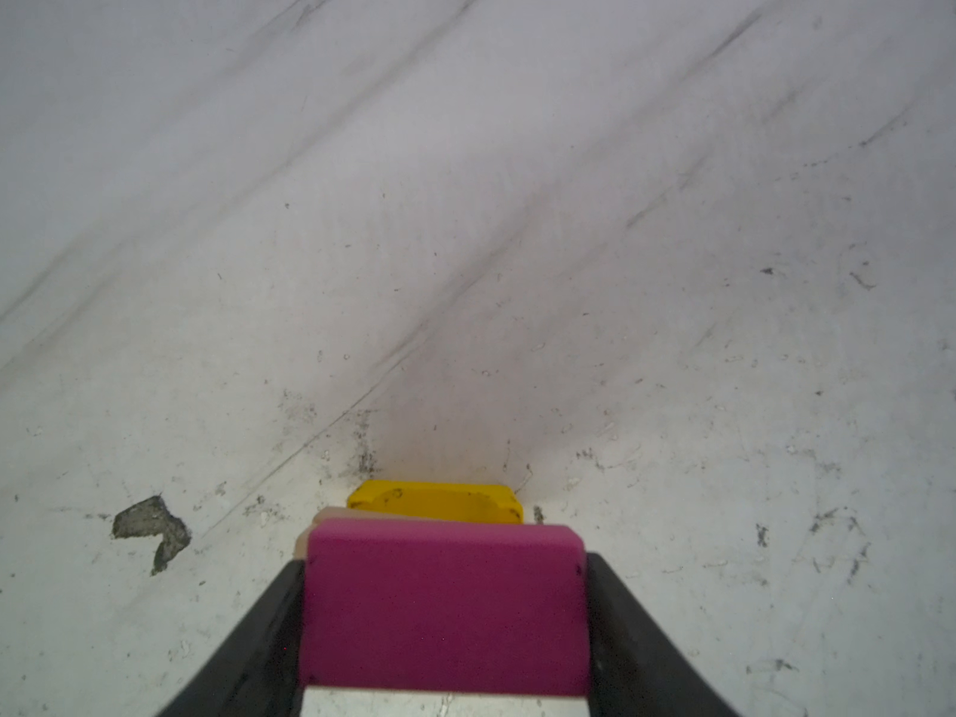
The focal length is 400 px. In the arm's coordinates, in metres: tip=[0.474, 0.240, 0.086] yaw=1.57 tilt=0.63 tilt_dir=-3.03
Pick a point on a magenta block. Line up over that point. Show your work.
Magenta block: pixel (444, 608)
Spot straight below the gripper: (434, 577)
Gap right in the picture: about 0.002 m
Gap up in the picture: about -0.003 m
Picture right, in the arm's axes = (cos(yaw), sin(yaw)) = (cos(1.57), sin(1.57)) = (0.001, 1.000)
Picture up, in the arm's axes = (-sin(yaw), cos(yaw)) = (-1.000, 0.001)
Move = gap right * picture right + gap up * picture up = 0.002 * (0.001, 1.000) + (-0.003) * (-1.000, 0.001) = (0.003, 0.002) m
Goal = tip + move = (0.474, 0.240) + (0.003, 0.002) = (0.477, 0.242) m
Distance to move = sqrt(0.003^2 + 0.002^2) = 0.004 m
Already lined up (within 0.02 m)? 0.004 < 0.02, so yes
